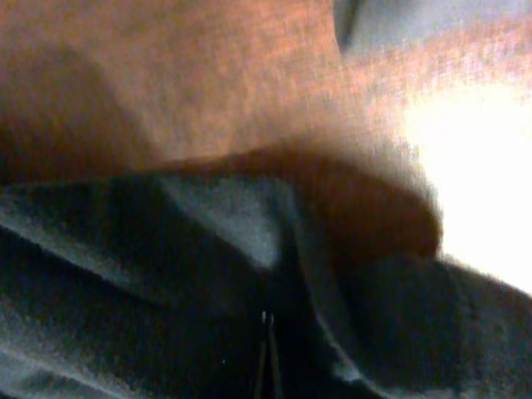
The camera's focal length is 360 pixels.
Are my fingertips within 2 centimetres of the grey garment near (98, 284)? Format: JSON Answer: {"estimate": false}
